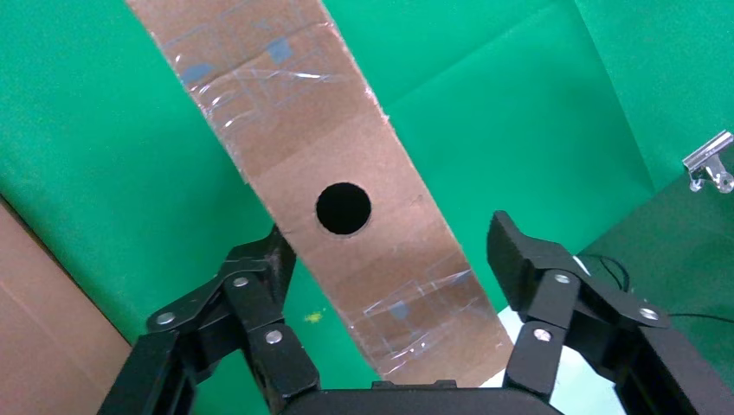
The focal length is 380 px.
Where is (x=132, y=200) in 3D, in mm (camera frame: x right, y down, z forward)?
(-203, -10, 323)

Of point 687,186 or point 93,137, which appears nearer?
point 93,137

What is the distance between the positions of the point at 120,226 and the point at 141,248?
2.6 centimetres

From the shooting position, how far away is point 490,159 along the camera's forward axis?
41.3 cm

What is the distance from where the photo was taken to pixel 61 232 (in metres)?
0.312

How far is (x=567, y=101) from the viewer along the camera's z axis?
42.6 centimetres

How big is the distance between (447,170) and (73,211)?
1.135 feet

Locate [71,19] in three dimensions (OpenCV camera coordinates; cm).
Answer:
(-22.8, -14.8, 28.7)

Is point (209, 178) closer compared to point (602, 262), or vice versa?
point (209, 178)

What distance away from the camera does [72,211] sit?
1.023ft

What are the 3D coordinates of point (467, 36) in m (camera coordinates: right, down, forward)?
(0.101, -0.178, 0.379)

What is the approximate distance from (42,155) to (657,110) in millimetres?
646

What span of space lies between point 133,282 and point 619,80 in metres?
0.562

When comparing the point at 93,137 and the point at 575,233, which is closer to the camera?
the point at 93,137

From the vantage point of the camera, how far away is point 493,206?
0.425 metres

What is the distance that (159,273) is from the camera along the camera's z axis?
341 millimetres

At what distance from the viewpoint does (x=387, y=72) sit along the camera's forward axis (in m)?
0.363

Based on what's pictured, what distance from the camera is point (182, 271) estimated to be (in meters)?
0.346

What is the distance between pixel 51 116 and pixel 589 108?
0.528m

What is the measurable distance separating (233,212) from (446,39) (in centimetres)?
26.7

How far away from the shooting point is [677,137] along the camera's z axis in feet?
1.573
